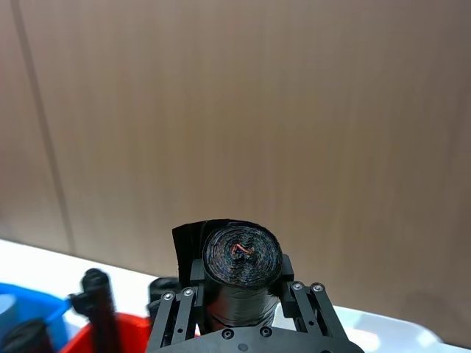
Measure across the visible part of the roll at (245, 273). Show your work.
Actual size: about 3.5 cm
Edges: (206, 276), (280, 272)
Apparent size = sqrt((280 - 206)^2 + (276 - 272)^2) = 74 px
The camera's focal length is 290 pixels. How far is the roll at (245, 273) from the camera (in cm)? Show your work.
Depth = focal length * actual size / apparent size = 290 * 3.5 / 74 = 13.7 cm
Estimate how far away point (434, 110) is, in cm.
35.0
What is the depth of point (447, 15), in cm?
31.6
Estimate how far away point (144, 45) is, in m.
0.44
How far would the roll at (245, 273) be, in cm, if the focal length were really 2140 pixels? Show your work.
Depth = focal length * actual size / apparent size = 2140 * 3.5 / 74 = 101.2 cm
